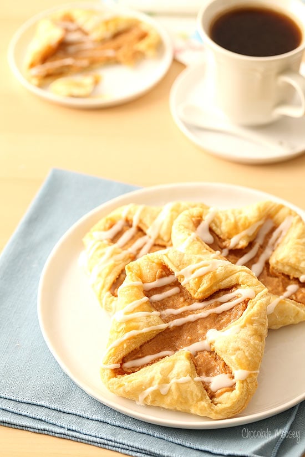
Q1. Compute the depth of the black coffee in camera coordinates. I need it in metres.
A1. 0.707 meters

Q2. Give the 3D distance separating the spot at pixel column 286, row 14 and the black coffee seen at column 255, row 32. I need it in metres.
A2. 0.033 meters

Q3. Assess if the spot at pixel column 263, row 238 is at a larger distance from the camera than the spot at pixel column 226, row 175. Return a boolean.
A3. false

